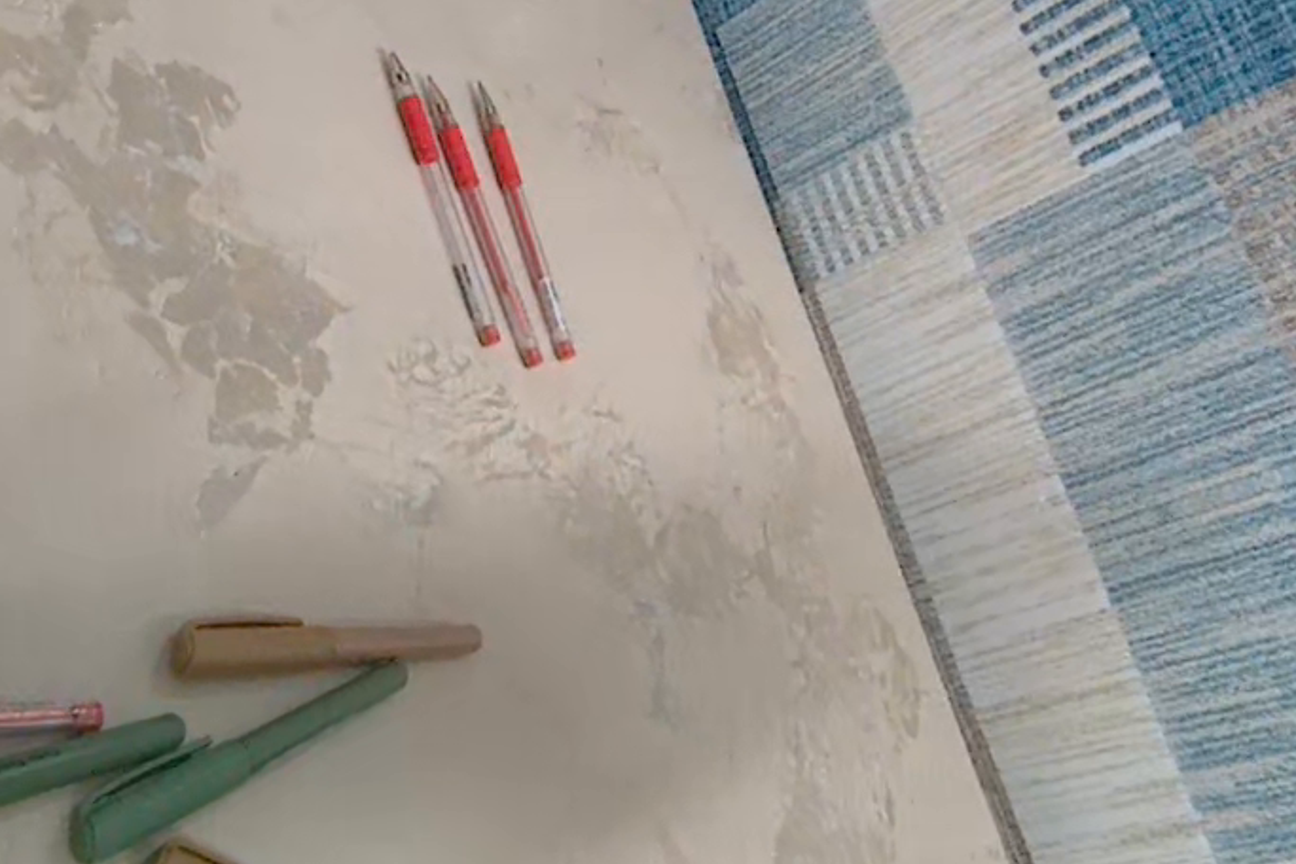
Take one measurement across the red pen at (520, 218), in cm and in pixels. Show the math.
Real size ≈ 14.0 cm
Edge pixels: (477, 81), (566, 359)
Apparent size = √((566 − 477)² + (359 − 81)²) = 292 px
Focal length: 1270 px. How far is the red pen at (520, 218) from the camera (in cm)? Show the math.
Depth = focal length × real size / apparent size = 1270 × 14.0 / 292 = 60.9 cm
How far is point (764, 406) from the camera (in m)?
0.762
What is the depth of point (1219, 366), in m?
0.770
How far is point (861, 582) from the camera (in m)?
0.779
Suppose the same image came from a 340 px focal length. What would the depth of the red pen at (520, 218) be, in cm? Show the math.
Depth = focal length × real size / apparent size = 340 × 14.0 / 292 = 16.3 cm
